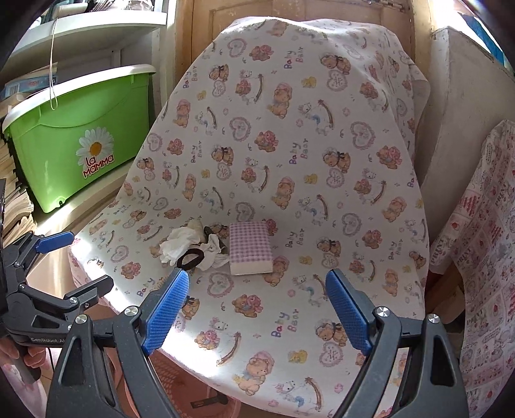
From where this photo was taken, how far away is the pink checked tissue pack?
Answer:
The pink checked tissue pack sits 24.0cm from the camera.
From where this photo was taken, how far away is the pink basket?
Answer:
The pink basket sits 37.1cm from the camera.
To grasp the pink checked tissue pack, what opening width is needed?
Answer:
Measured across, the pink checked tissue pack comes to 4.9cm.
